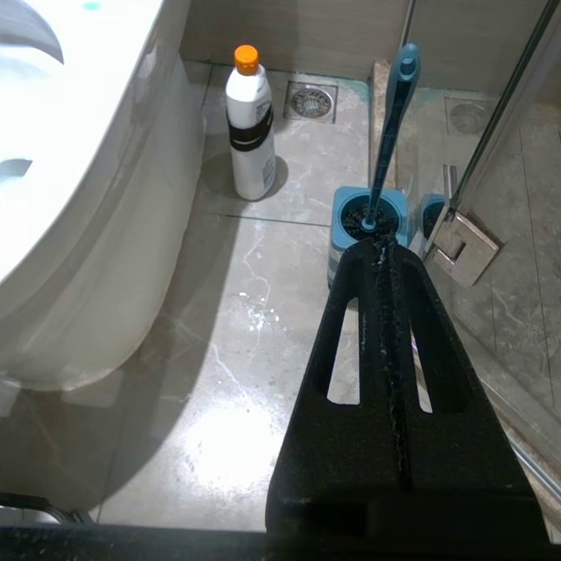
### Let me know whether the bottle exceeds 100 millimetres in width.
No

